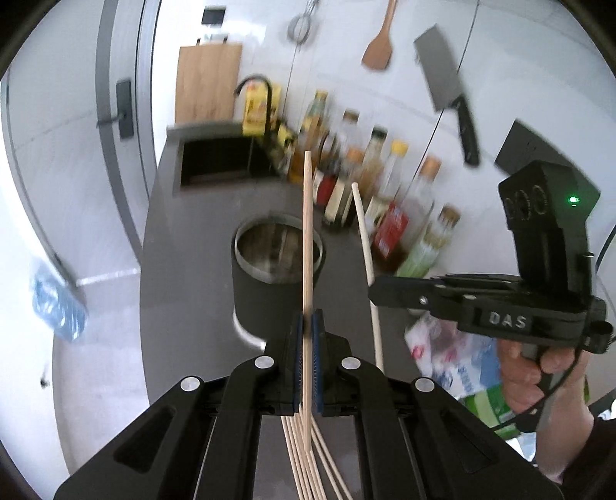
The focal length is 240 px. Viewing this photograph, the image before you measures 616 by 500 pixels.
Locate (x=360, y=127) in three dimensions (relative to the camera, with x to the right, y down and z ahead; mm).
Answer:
(132, -339, 542)

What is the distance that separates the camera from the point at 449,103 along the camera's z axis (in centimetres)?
29.4

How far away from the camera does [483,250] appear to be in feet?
1.06

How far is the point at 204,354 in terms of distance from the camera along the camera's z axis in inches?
12.08

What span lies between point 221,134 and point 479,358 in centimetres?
109.7

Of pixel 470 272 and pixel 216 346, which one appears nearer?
pixel 216 346

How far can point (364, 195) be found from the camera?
1.563 feet

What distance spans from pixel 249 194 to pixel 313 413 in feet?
1.72

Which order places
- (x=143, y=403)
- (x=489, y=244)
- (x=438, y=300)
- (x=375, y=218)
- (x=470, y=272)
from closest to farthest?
1. (x=438, y=300)
2. (x=489, y=244)
3. (x=470, y=272)
4. (x=375, y=218)
5. (x=143, y=403)

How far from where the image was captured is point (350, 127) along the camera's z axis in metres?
0.47

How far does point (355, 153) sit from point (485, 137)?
249mm

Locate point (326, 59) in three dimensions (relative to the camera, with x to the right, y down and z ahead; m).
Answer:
(0.055, -0.650, 0.578)

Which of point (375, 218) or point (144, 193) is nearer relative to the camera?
point (375, 218)

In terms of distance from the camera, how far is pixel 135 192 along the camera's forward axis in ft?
3.05

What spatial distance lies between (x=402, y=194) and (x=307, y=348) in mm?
393

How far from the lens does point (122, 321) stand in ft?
3.50

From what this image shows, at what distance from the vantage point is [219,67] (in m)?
0.67
